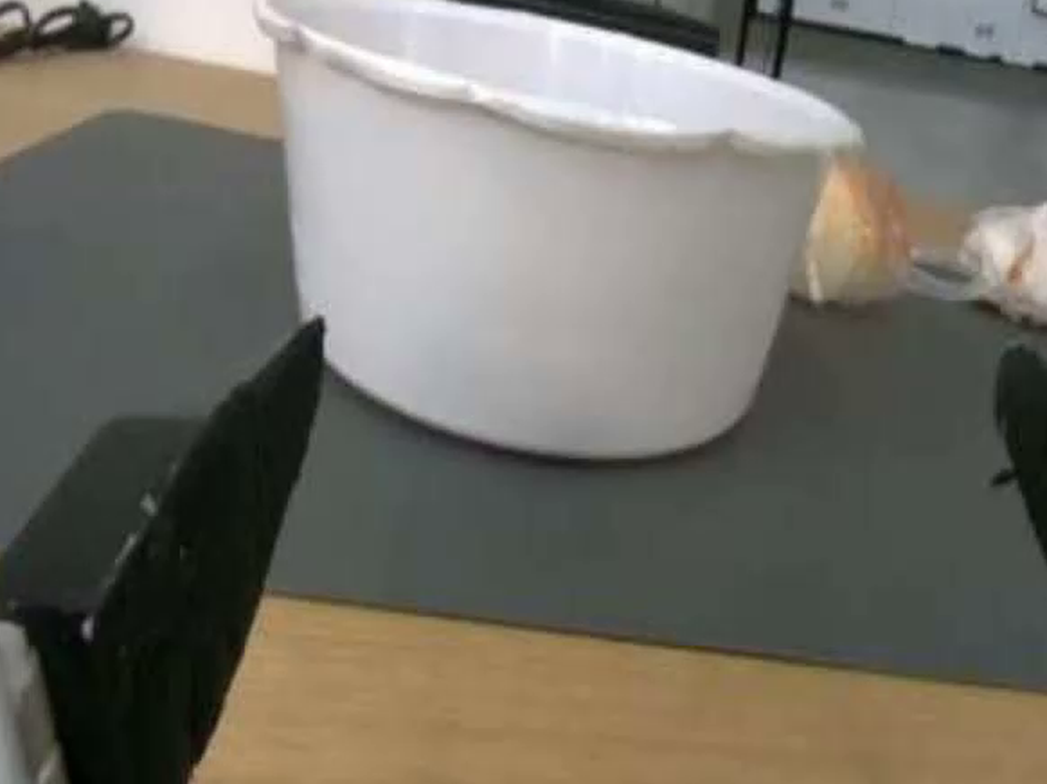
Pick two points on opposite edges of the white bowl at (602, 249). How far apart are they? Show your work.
Real size ~ 17.0 cm
Opposite edges: (287, 179), (784, 290)
Size in pixels = sqrt((784 - 287)**2 + (290 - 179)**2) = 509 px
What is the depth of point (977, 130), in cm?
316.5
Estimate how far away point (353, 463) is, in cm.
26.8
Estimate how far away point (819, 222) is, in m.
0.47
